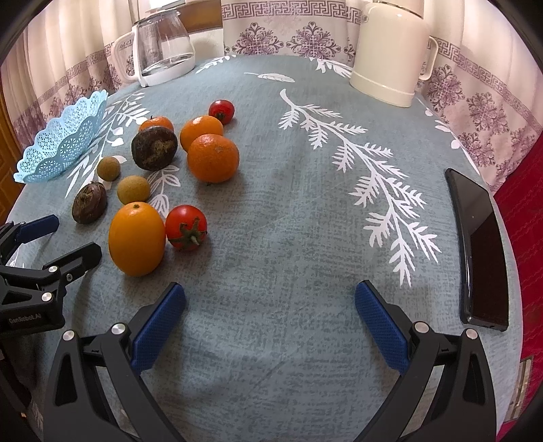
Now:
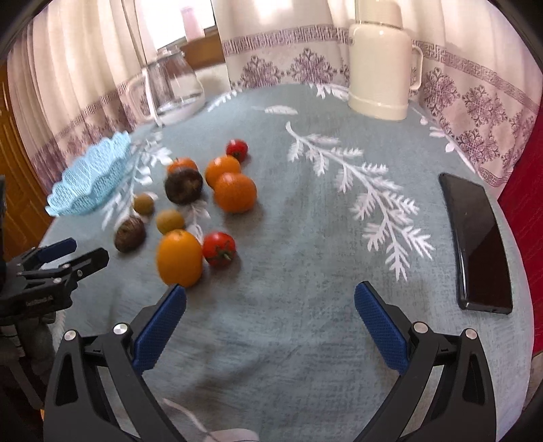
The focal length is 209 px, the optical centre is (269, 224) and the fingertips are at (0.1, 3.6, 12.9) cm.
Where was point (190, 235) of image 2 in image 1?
[151, 208]
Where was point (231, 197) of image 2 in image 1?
[207, 163]
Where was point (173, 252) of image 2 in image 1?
[128, 228]
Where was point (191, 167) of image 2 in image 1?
[166, 126]
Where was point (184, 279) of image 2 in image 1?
[140, 264]
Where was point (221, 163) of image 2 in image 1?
[201, 122]
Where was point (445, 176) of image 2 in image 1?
[451, 172]
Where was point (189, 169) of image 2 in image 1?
[162, 128]
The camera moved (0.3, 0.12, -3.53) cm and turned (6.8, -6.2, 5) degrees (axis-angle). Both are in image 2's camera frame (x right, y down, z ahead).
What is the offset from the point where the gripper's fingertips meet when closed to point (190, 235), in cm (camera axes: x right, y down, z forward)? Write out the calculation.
Same point in image 1: (151, 208)
Lens distortion: too large to triangulate
Depth ≈ 14.7 cm
Right of the camera ≈ -5.9 cm
Down from the camera ≈ 0.8 cm
From the fingertips = (right, down, depth) - fingertips = (-5.9, 0.8, 14.7) - (0.1, 3.6, 12.9) = (-6.0, -2.8, 1.8) cm
Is that point where the fingertips would close? no
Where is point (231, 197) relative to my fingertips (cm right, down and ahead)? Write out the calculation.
Same point in image 1: (207, 163)
Lens distortion: small
With the camera's turn undone = (207, 163) rotated by (-6.8, 6.2, -5) degrees = (228, 195)
Disparity in x = 228 - 231 = -3 px, too small to triangulate
Depth ≈ 17.8 cm
Right of the camera = (x - centre x) · depth / focal length = (231 - 269) · 17.8 / 209 = -3.2 cm
Down from the camera = (y - centre y) · depth / focal length = (197 - 224) · 17.8 / 209 = -2.3 cm
From the fingertips = (right, down, depth) - fingertips = (-3.2, -2.3, 17.8) - (0.1, 3.6, 12.9) = (-3.3, -5.9, 4.9) cm
Is that point where the fingertips would close? no
